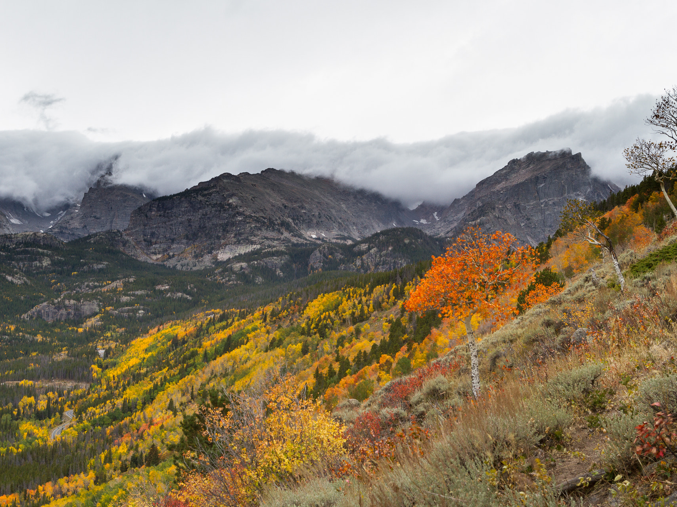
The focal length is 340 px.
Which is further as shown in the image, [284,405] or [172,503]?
[172,503]

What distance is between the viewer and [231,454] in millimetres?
13361

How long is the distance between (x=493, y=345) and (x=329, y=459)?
11032mm

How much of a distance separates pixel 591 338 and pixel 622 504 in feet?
22.6

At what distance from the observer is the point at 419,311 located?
16.5m

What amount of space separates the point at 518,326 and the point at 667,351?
39.7 feet

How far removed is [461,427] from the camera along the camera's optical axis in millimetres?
5269

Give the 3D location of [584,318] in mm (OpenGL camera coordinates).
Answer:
(8633, -2293, -11619)

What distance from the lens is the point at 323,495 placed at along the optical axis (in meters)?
5.88

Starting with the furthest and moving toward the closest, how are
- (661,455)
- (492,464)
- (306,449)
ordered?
(306,449) > (492,464) > (661,455)

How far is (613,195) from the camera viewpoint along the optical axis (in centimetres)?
5955

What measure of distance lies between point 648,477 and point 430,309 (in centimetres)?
1190

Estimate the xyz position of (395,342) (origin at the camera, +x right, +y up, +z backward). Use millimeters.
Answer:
(11015, -17086, -64280)

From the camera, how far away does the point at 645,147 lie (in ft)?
64.9

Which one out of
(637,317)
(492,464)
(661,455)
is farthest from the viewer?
(637,317)

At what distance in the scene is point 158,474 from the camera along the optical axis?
64.5 metres

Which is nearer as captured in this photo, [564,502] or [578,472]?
[564,502]

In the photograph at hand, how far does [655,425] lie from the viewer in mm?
3364

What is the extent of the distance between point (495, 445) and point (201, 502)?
12.9m

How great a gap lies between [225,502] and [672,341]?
13.6 m

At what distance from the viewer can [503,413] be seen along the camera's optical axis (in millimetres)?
5629

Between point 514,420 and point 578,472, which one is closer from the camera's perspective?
point 578,472

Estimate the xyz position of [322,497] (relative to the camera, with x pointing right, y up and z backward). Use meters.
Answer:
(-0.27, -4.27, -5.86)
